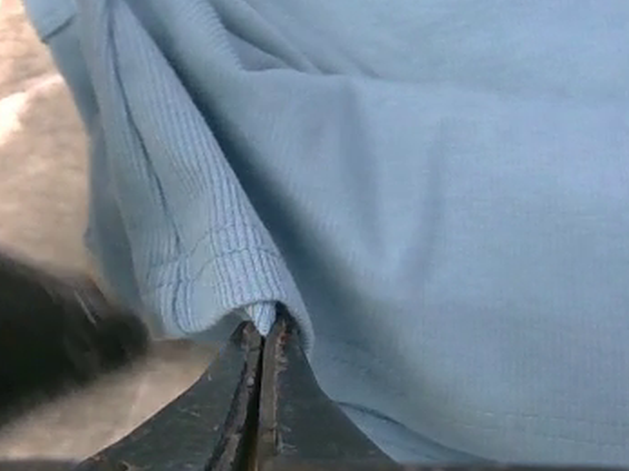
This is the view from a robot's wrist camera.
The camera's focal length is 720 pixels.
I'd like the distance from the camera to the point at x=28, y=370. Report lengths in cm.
Its depth is about 12.9 centimeters.
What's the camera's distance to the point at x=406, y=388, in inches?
It's roughly 6.7 inches from the lens.
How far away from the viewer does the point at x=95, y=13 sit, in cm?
The point at x=95, y=13 sits about 17.8 centimeters away.
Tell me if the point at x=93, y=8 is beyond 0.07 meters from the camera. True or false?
true
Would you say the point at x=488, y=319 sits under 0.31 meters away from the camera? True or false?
true
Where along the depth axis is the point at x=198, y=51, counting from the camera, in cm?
Approximately 17.5 centimeters.
